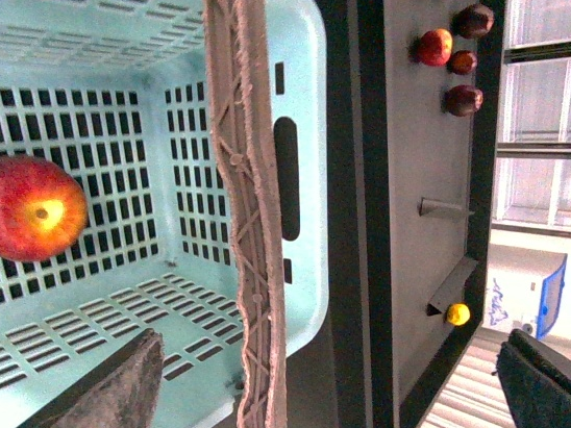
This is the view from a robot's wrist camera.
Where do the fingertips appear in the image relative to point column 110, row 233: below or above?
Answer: The fingertips appear below point column 110, row 233 in the image.
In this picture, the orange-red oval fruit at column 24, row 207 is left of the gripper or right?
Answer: Left, no doubt.
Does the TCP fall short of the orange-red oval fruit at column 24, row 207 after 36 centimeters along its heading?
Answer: no
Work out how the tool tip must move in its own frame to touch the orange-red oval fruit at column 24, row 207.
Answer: The gripper should go 19.9 centimeters to the left, 4.9 centimeters down and 19.5 centimeters forward.
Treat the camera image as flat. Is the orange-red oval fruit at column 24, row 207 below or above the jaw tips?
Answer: The orange-red oval fruit at column 24, row 207 appears above the jaw tips in the camera image.
